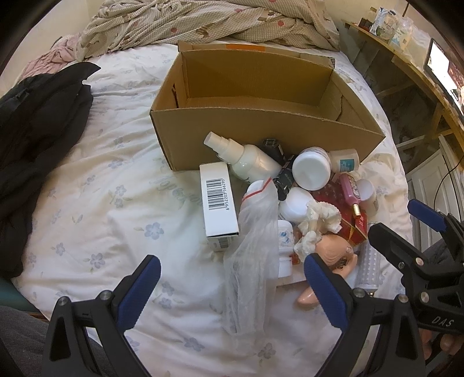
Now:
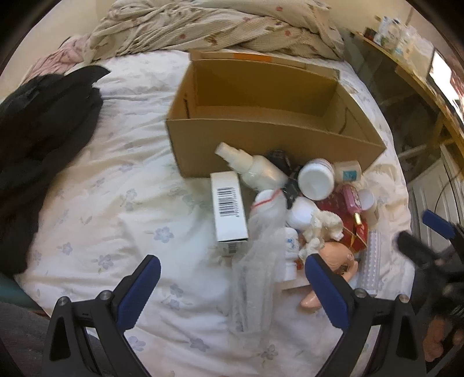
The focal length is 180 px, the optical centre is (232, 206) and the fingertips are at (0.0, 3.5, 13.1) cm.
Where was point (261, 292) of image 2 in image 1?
[254, 290]
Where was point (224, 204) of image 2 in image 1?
[213, 197]
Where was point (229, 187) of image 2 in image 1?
[219, 179]
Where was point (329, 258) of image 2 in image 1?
[326, 252]
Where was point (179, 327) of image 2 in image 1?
[172, 326]
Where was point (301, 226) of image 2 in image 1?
[296, 218]
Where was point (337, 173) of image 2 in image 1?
[334, 162]
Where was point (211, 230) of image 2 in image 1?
[202, 225]
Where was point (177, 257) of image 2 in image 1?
[168, 254]
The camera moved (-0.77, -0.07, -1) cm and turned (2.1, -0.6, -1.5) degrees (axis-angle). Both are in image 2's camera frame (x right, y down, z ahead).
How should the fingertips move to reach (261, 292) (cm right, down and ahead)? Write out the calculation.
In image 1: (254, 290)
Lens distortion: small
With the camera's turn undone = (254, 290) rotated by (-2.1, 0.6, 1.5) degrees = (254, 299)
Parallax in x = 254 − 261 = -7 px, too small to triangulate
Depth ≈ 16.7 cm
Right of the camera ≈ 3.0 cm
Down from the camera ≈ 8.8 cm
From the fingertips = (right, down, depth) − fingertips = (3.0, 8.8, 16.7) − (0.0, 3.5, 13.1) = (3.0, 5.3, 3.6) cm
Would closing now pinch that exact spot? no
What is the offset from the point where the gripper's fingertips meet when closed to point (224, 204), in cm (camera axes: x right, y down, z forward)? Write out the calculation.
In image 1: (213, 197)
Lens distortion: small
With the camera's turn undone = (213, 197) rotated by (-2.1, 0.6, 1.5) degrees = (215, 203)
Parallax in x = 215 − 224 = -9 px, too small to triangulate
Depth ≈ 17.7 cm
Right of the camera = (x − centre x) × depth / focal length = (224 − 232) × 17.7 / 180 = -0.8 cm
Down from the camera = (y − centre y) × depth / focal length = (204 − 206) × 17.7 / 180 = -0.2 cm
From the fingertips = (right, down, depth) − fingertips = (-0.8, -0.2, 17.7) − (0.0, 3.5, 13.1) = (-0.8, -3.7, 4.6) cm
Would closing now pinch that exact spot? no
